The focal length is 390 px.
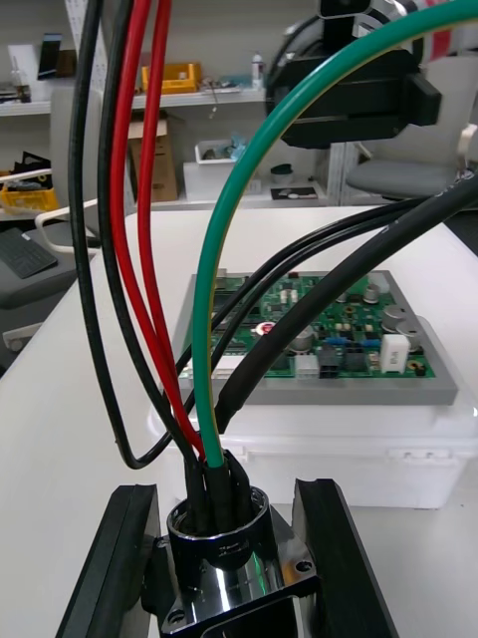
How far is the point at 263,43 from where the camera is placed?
2.343m

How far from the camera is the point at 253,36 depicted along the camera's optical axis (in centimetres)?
232.2

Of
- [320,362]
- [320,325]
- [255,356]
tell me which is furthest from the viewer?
[320,325]

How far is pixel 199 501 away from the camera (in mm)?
91

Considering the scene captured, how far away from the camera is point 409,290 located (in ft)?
2.040

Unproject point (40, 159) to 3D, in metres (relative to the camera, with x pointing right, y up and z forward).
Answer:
(-1.301, 1.057, 2.580)

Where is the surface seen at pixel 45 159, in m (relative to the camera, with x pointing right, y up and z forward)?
(-1.268, 1.051, 2.582)

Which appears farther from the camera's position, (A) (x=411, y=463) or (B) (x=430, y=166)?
(B) (x=430, y=166)

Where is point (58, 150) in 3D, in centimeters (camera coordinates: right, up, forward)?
(-62.9, 59.4, 137.4)

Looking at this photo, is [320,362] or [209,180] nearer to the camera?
[320,362]

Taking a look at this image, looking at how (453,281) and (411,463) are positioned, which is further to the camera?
(453,281)

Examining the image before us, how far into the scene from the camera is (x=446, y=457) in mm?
277

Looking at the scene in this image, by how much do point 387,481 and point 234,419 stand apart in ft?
0.454

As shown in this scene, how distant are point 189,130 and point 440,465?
2.611 metres

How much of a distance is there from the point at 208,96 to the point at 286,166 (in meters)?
0.760

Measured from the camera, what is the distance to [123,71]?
0.077m

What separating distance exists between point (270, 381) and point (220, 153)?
2.491 meters

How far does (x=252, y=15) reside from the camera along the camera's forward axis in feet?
7.418

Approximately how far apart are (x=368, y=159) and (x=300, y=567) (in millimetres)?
2381

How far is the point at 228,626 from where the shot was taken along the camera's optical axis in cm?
7.6

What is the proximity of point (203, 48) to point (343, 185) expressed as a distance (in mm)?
1191

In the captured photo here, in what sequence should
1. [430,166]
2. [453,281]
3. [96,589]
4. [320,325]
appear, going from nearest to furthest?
[96,589]
[320,325]
[453,281]
[430,166]

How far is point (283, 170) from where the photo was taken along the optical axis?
2.728 m
